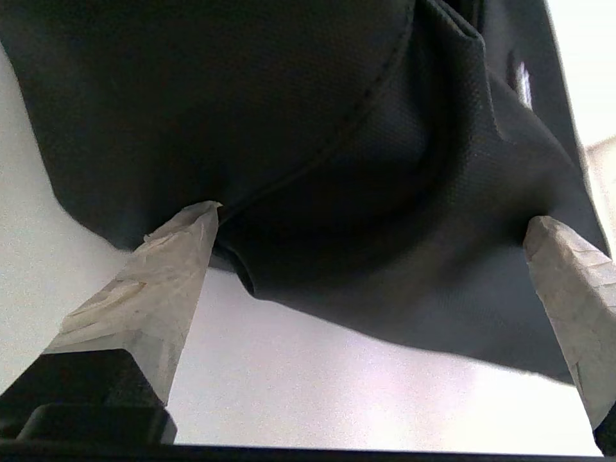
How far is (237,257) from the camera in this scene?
131 mm

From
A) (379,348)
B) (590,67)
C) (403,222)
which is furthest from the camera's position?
(590,67)

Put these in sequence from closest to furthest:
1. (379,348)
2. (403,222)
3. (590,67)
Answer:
(403,222), (379,348), (590,67)

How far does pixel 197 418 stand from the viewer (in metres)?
0.140

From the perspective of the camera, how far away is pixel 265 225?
0.129 metres

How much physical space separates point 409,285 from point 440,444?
0.125 m

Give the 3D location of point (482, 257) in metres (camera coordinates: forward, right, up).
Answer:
(0.127, 0.055, -0.008)

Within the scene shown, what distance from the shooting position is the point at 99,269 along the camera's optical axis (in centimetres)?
14.5

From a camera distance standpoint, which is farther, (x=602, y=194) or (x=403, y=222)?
(x=602, y=194)

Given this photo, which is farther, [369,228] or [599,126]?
[599,126]

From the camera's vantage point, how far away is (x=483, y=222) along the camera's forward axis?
118 mm

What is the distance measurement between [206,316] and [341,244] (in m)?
0.066

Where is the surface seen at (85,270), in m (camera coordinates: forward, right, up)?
(0.143, -0.074, -0.013)

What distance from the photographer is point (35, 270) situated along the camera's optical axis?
133 mm

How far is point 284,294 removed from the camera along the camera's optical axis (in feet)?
0.427

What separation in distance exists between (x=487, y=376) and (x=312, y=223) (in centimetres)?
18.4

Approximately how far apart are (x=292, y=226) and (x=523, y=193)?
6.8cm

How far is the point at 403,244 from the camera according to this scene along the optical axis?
0.117 metres

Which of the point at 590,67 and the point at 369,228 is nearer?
the point at 369,228

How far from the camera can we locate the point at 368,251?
0.397ft

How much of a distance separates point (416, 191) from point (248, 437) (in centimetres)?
10.4

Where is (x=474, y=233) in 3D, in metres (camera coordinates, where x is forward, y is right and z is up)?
(0.119, 0.049, -0.001)
